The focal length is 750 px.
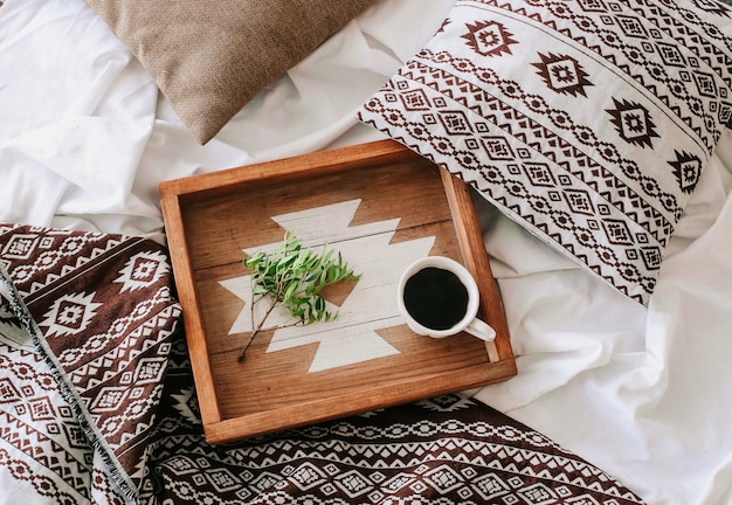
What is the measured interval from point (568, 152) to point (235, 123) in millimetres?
466

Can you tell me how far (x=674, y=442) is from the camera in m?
0.96

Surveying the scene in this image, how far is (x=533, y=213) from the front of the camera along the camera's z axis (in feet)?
3.14

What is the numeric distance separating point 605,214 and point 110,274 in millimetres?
643

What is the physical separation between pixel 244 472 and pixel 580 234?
0.53 meters

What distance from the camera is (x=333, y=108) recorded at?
1089mm

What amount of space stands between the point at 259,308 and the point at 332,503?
263 millimetres

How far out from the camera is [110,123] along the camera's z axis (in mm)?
1044

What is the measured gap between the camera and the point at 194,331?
0.95 meters

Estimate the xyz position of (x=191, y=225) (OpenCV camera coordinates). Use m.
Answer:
(-0.24, -0.04, 1.01)

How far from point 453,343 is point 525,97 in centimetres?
33

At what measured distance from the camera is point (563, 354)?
1005 mm

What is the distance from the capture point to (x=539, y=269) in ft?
3.32

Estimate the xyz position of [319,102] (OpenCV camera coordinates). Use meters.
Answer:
(-0.07, -0.22, 1.08)

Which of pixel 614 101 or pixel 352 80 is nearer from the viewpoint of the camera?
pixel 614 101

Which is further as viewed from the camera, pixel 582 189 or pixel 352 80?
pixel 352 80

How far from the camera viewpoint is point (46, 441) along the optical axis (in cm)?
91

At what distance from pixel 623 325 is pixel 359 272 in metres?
0.36

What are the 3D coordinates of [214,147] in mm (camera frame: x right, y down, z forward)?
(-216, -150, 1069)

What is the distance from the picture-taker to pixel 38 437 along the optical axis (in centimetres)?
91
